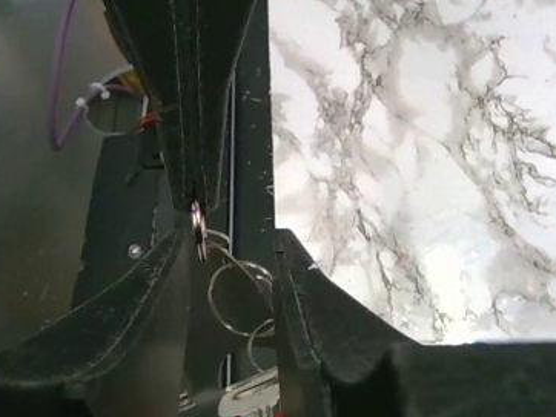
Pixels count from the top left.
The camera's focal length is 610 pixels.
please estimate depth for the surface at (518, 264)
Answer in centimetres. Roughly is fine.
43 centimetres
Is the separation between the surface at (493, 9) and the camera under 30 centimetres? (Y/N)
N
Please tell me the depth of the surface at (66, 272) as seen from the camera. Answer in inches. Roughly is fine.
19 inches
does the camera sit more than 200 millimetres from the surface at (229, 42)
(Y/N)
N
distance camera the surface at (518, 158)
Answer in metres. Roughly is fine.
0.48 metres
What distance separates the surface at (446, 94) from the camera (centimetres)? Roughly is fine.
53 centimetres
